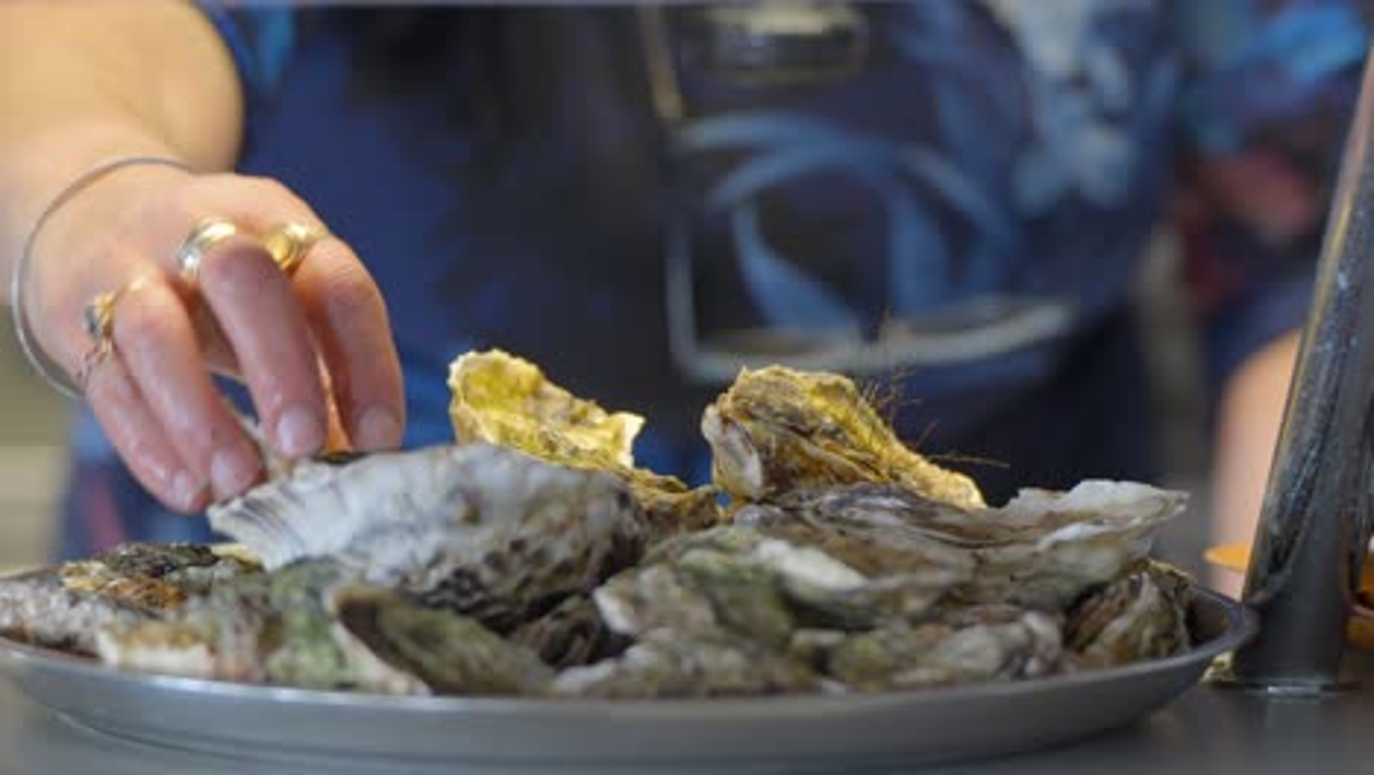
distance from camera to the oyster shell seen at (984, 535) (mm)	810
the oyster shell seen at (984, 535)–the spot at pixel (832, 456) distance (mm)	68
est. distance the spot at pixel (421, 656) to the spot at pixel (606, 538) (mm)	63
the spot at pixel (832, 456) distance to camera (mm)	865
